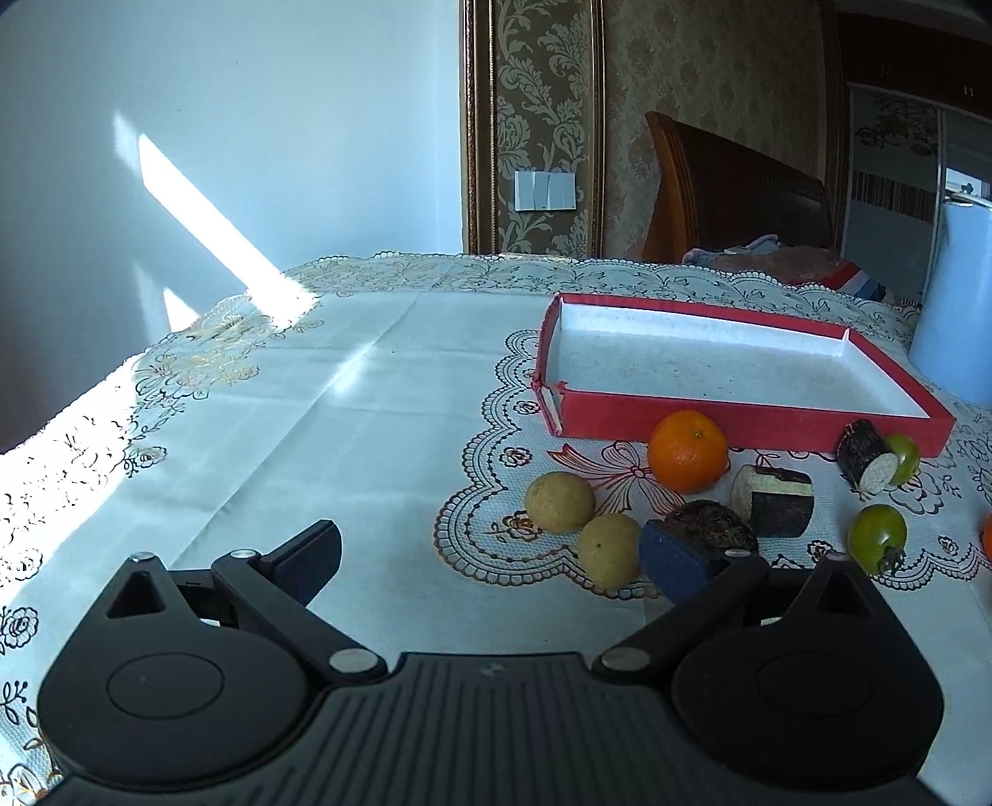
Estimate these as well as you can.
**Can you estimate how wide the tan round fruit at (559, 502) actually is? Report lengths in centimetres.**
Around 3.1 centimeters.

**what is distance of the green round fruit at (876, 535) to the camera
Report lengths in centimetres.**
Around 15.5 centimeters.

